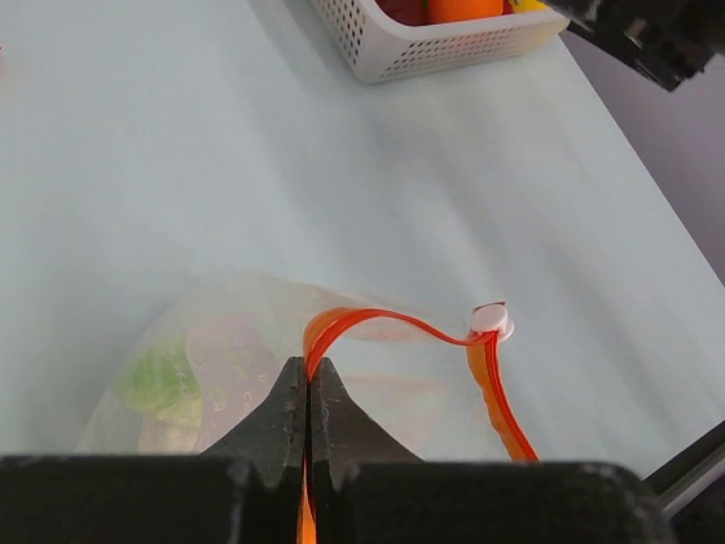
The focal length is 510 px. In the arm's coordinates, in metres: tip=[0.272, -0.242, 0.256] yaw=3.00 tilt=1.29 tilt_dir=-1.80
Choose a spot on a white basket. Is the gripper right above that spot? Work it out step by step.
White basket: pixel (383, 49)
Going straight down, the gripper lands at: (214, 460)
Error right in the picture ≈ 0.122 m
Error up in the picture ≈ 0.363 m
Picture right, in the arm's axes = (cos(yaw), sin(yaw)) = (cos(3.00), sin(3.00)) = (-0.990, 0.141)
Picture up, in the arm's axes = (-sin(yaw), cos(yaw)) = (-0.141, -0.990)
Move = error right × picture right + error up × picture up = 0.122 × (-0.990, 0.141) + 0.363 × (-0.141, -0.990) = (-0.172, -0.342) m
Goal = tip + move = (0.272, -0.242) + (-0.172, -0.342) = (0.100, -0.584) m
Length of the move = √((-0.172)² + (-0.342)²) = 0.383 m
Lined up (within 0.02 m)? 0.383 ≥ 0.02, so no
